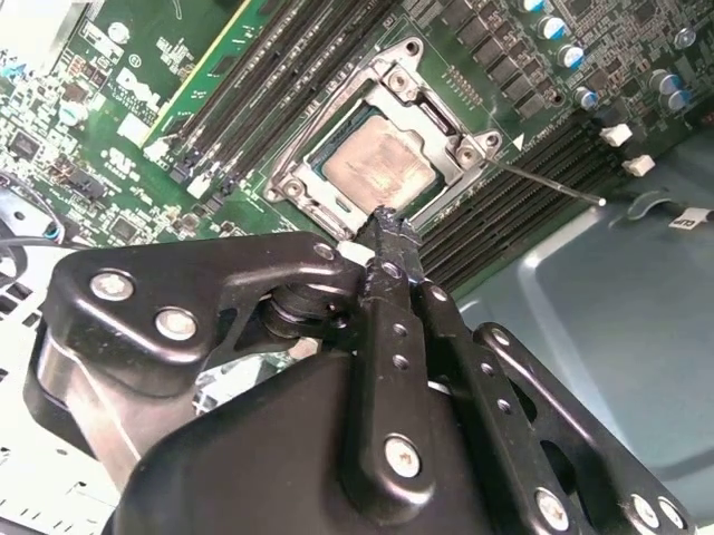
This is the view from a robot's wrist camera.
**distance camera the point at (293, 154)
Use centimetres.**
roughly 21.0 cm

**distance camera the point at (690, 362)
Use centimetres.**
roughly 15.0 cm

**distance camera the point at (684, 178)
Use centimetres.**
roughly 19.2 cm

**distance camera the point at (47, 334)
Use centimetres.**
roughly 6.8 cm

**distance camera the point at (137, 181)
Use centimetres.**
roughly 22.2 cm

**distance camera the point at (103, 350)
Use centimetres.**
roughly 6.5 cm

